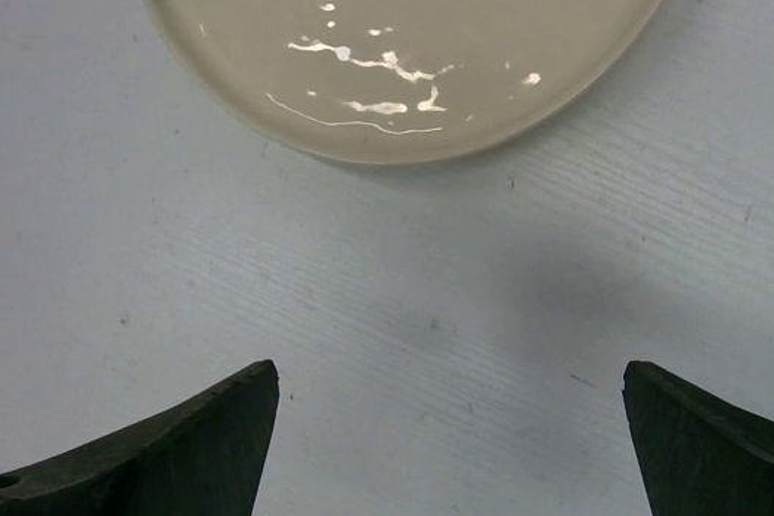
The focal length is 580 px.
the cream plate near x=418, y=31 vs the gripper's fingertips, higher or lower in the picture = higher
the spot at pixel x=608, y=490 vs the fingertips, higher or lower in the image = lower
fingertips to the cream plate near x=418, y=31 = 5.7 inches
